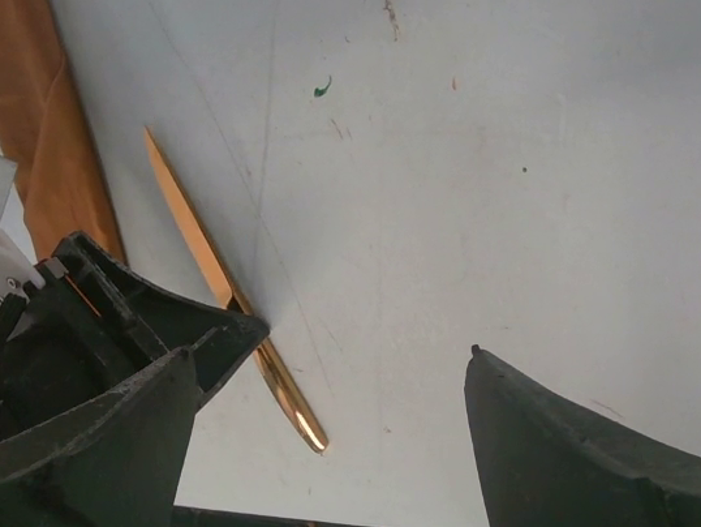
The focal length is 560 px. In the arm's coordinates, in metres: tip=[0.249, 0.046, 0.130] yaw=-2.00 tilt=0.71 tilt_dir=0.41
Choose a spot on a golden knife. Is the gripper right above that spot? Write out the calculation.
Golden knife: pixel (228, 295)
Going straight down, the gripper lands at: (484, 230)
Error right in the picture ≈ -0.149 m
Error up in the picture ≈ -0.067 m
Picture right, in the arm's axes = (cos(yaw), sin(yaw)) = (cos(-2.00), sin(-2.00)) = (-0.416, -0.909)
Picture up, in the arm's axes = (-sin(yaw), cos(yaw)) = (0.909, -0.416)
Move = error right * picture right + error up * picture up = -0.149 * (-0.416, -0.909) + (-0.067) * (0.909, -0.416) = (0.001, 0.163) m
Target = tip + move = (0.249, 0.046) + (0.001, 0.163) = (0.250, 0.209) m
Length of the move = sqrt(0.001^2 + 0.163^2) = 0.163 m
Lined up (within 0.02 m)? 0.163 >= 0.02, so no
